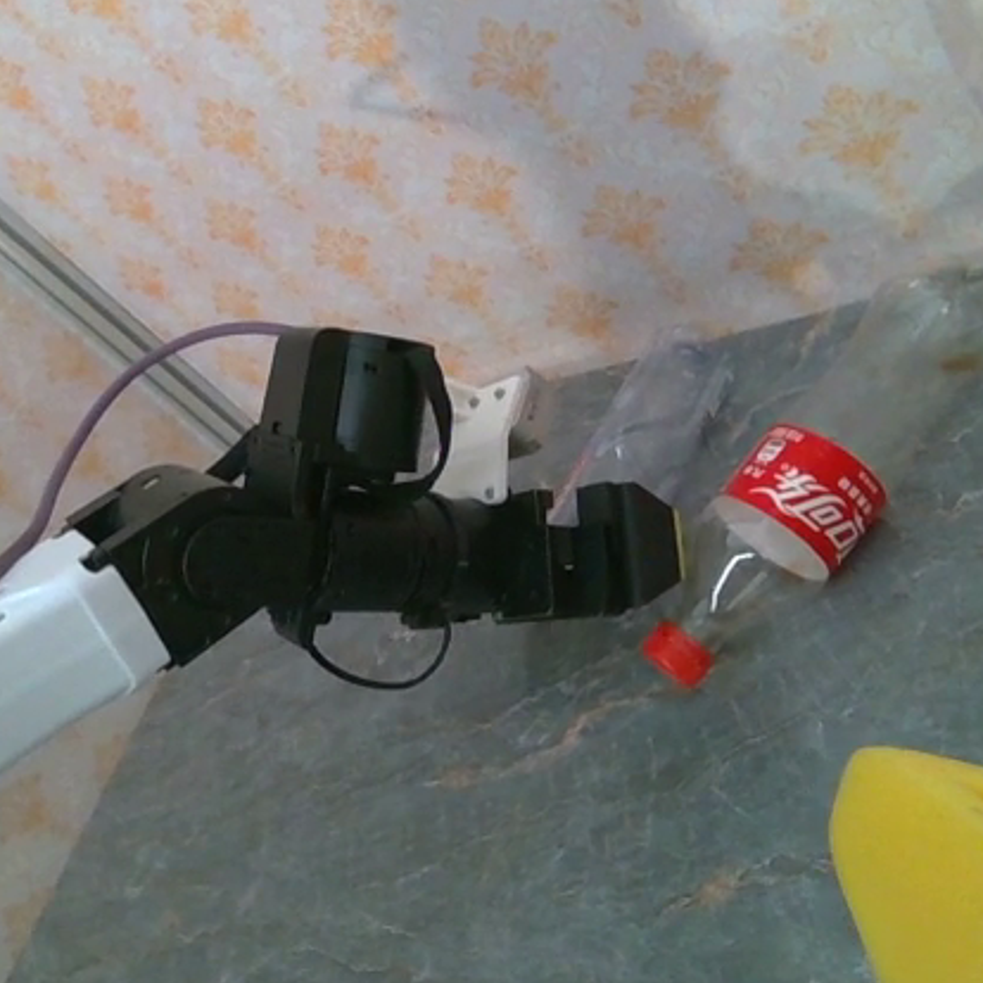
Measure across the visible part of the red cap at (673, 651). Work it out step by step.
Actual span ≈ 3.0 cm
Edge pixels: (650, 634), (705, 675)
Apparent span = √((705 - 650)² + (675 - 634)²) = 69 px
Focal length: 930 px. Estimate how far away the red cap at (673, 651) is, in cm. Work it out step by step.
Distance from the camera = focal length · actual span / apparent span = 930 · 3.0 / 69 = 40.4 cm
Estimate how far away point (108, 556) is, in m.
0.341
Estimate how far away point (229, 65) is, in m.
0.612
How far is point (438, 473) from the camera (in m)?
0.414
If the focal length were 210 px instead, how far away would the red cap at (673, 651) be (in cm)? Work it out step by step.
Distance from the camera = focal length · actual span / apparent span = 210 · 3.0 / 69 = 9.1 cm
